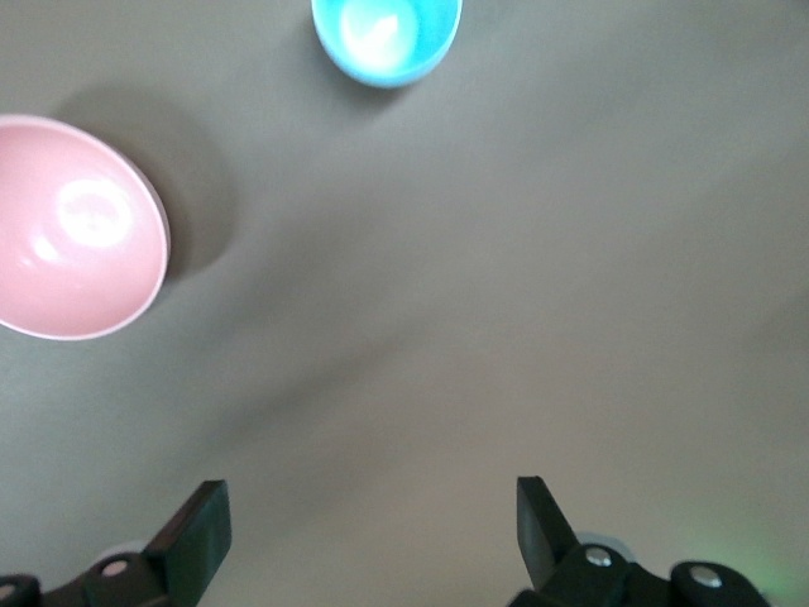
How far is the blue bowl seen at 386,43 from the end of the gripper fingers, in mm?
279
